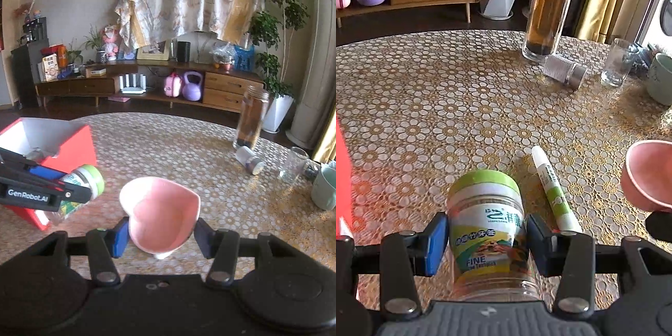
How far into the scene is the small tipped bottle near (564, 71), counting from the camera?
About 46.2 centimetres
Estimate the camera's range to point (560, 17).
About 45.5 centimetres
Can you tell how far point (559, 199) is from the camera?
About 31.5 centimetres
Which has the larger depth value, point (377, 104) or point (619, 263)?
Point (377, 104)
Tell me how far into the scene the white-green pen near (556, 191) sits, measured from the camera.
About 32.0 centimetres
